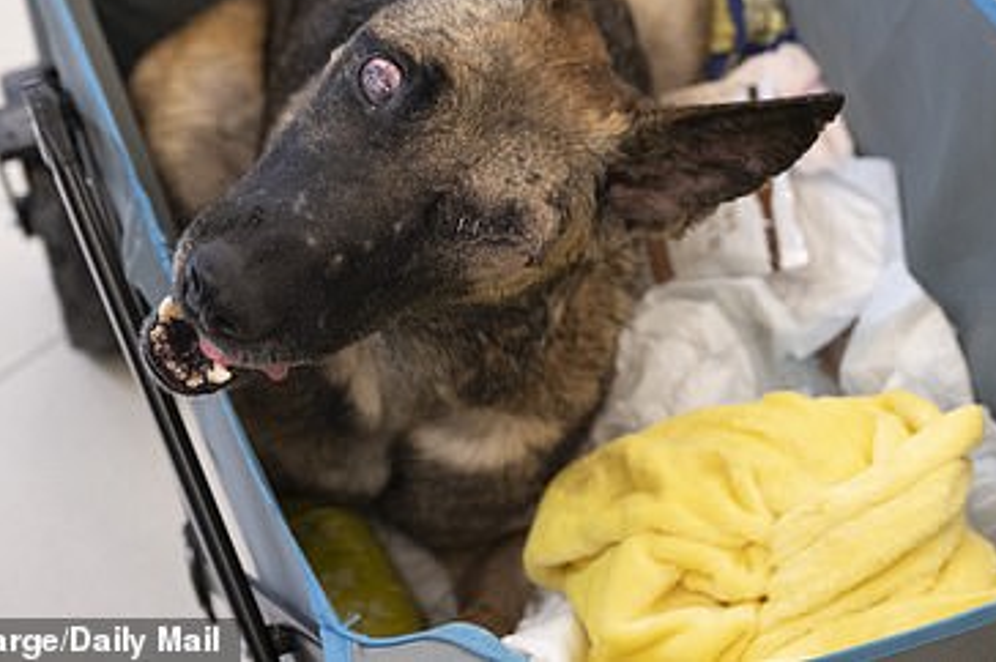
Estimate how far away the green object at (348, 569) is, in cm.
168.3
